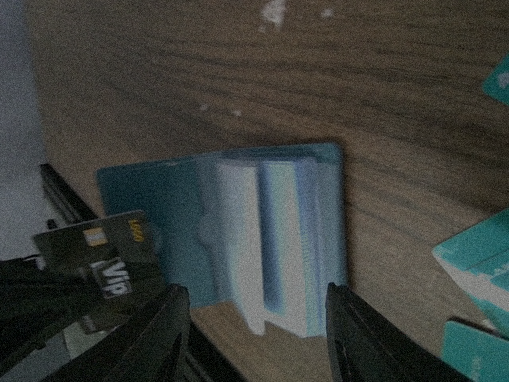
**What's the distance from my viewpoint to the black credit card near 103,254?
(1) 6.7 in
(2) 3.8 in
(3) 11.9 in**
1

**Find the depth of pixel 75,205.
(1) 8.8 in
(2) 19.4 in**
2

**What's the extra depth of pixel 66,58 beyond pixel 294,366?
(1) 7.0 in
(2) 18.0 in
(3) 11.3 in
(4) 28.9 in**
1

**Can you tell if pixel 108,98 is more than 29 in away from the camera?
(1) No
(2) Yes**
1

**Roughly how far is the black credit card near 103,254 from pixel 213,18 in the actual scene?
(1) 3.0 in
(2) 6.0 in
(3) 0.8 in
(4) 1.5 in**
2

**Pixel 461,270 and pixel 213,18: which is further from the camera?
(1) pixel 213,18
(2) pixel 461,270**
1

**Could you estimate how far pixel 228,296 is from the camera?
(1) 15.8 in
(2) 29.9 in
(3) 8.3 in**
3

